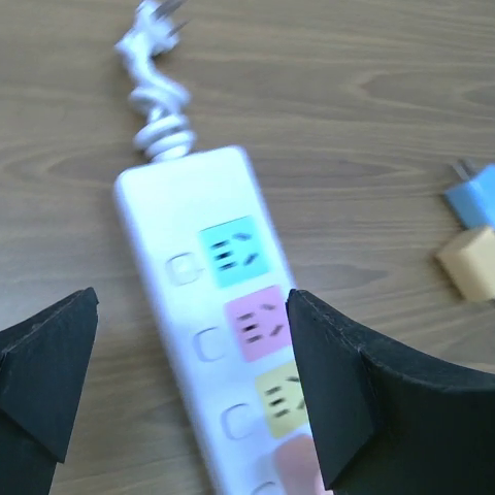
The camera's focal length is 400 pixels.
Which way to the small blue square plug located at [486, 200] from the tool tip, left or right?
Easy: right.
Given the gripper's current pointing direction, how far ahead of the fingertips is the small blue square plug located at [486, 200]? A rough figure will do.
5in forward.
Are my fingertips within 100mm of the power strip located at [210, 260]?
yep
